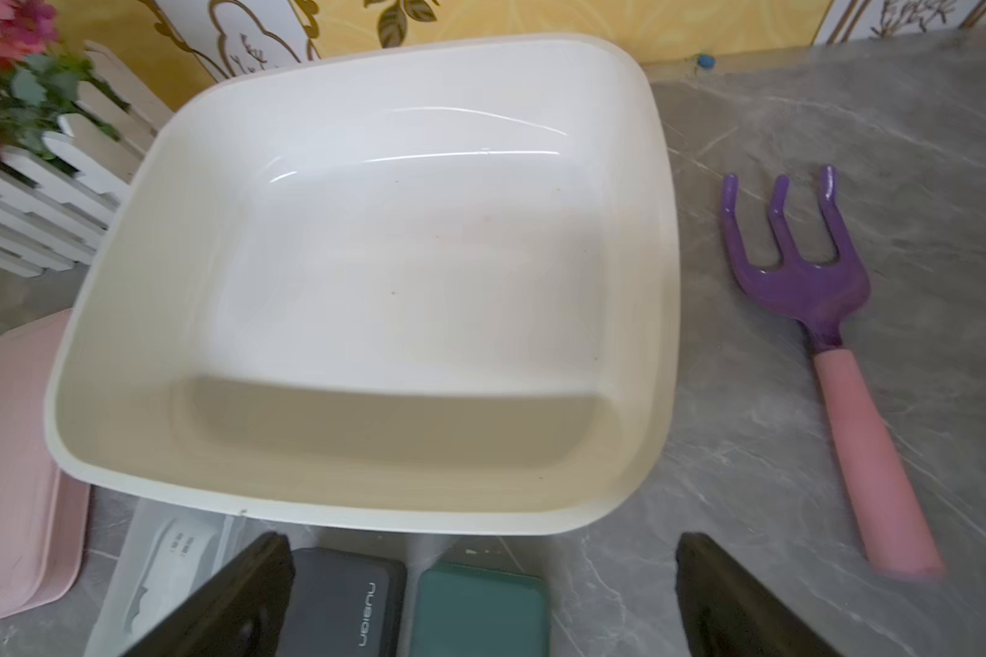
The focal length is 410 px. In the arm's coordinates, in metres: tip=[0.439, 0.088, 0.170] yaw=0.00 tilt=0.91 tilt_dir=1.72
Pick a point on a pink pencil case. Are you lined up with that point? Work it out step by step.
Pink pencil case: at (16, 517)
Going straight down, the gripper lands at: (513, 541)
Offset right in the picture ≈ -0.347 m
Offset up in the picture ≈ 0.007 m
Picture right, in the arm's axes = (cos(yaw), sin(yaw)) = (cos(0.00), sin(0.00)) = (1.000, 0.000)
Picture up, in the arm's axes = (-sin(yaw), cos(yaw)) = (0.000, 1.000)
Move = offset right × picture right + offset up × picture up = -0.347 × (1.000, 0.000) + 0.007 × (0.000, 1.000) = (-0.347, 0.007) m
Target = tip + move = (0.439, 0.088) + (-0.347, 0.007) = (0.092, 0.095) m
Distance to move = √((-0.347)² + 0.007²) = 0.347 m
Lined up (within 0.02 m)? 0.347 ≥ 0.02, so no
